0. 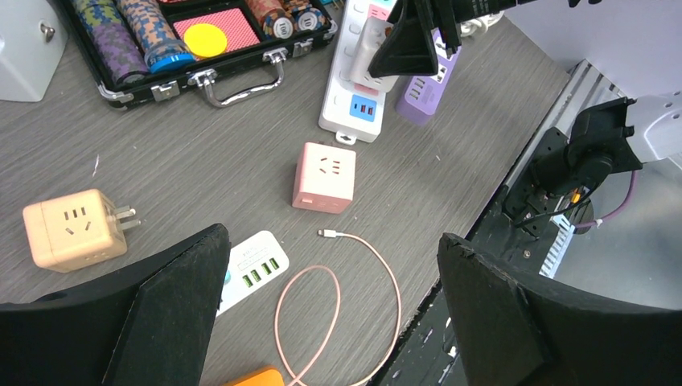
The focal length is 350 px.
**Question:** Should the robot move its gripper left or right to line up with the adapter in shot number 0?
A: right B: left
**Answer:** B: left

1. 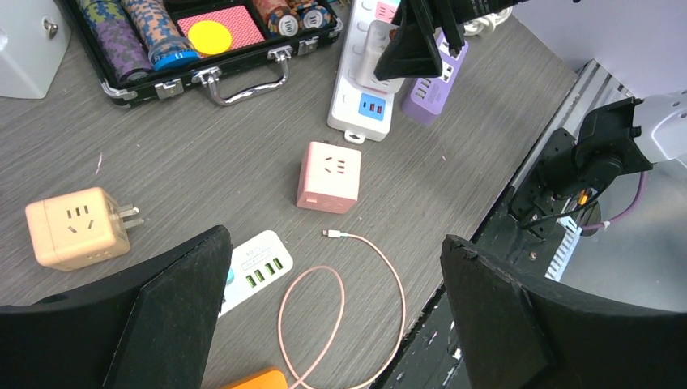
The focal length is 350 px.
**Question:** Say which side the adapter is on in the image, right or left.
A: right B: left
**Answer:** B: left

